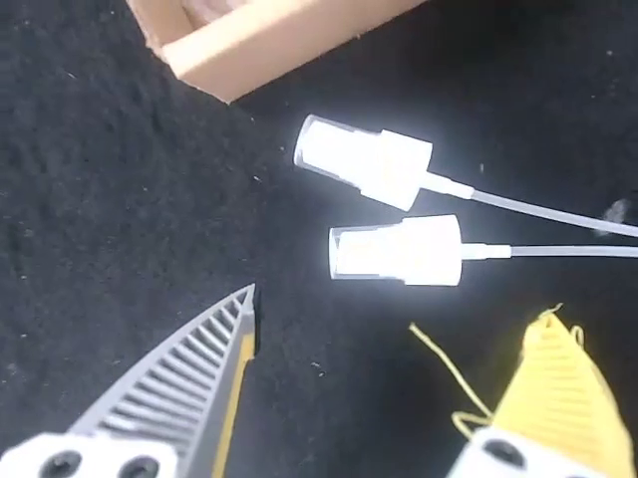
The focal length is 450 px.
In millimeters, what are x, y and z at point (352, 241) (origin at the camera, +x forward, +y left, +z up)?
(150, -15, -3)

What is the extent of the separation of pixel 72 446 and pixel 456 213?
0.435 ft

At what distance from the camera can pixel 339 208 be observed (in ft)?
0.54

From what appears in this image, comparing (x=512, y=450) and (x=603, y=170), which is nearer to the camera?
(x=512, y=450)

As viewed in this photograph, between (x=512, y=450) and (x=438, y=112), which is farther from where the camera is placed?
(x=438, y=112)

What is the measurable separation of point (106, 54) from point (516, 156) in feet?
0.50

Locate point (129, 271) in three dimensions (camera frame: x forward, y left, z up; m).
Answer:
(0.173, 0.068, -0.015)

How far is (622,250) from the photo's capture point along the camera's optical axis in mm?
156

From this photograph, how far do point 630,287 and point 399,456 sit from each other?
0.10m

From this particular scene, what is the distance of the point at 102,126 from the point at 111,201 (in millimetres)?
28

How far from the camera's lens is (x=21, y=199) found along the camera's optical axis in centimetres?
17.4

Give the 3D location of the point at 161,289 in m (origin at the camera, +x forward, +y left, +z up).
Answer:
(0.173, 0.055, -0.022)

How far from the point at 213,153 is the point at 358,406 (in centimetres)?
10.9

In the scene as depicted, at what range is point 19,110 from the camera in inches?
6.77

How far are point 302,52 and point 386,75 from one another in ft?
0.10

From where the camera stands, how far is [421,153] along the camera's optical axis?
13.8cm

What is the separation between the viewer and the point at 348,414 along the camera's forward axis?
0.563ft

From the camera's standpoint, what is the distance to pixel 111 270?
0.17 m

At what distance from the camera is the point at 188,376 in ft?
0.32

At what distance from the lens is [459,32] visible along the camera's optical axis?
156mm

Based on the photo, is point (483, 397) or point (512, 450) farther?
point (483, 397)
